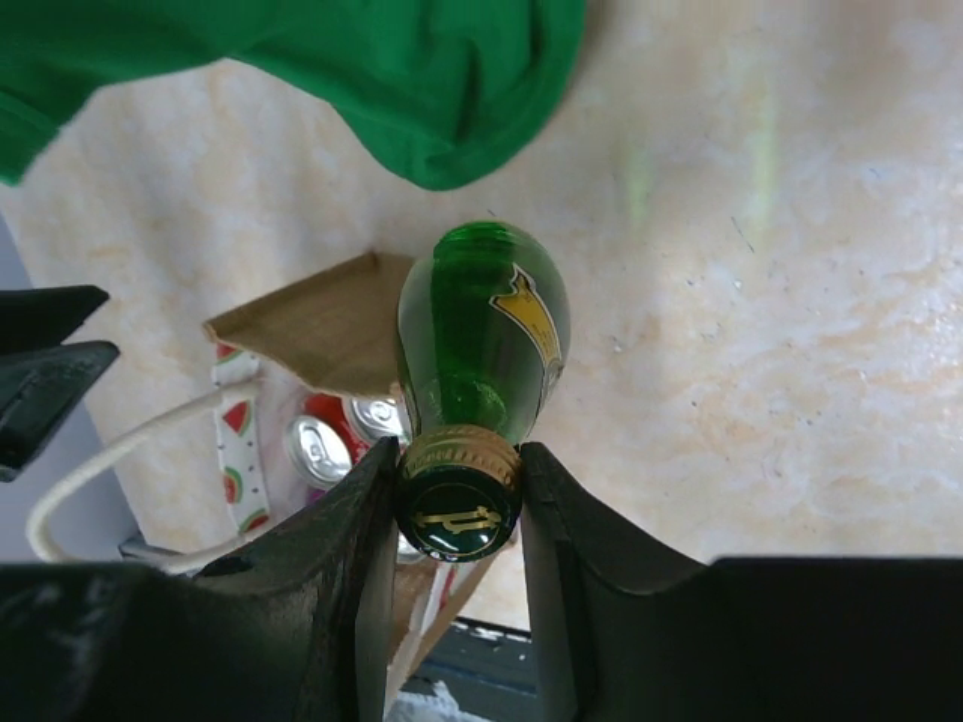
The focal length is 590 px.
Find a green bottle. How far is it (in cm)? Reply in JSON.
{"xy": [483, 307], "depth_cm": 16.9}
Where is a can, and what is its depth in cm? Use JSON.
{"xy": [319, 455], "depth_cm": 37.2}
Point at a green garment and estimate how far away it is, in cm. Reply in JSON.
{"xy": [443, 83], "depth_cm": 32.4}
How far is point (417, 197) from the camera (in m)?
0.41
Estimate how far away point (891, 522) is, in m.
0.35
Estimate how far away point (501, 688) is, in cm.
55.6
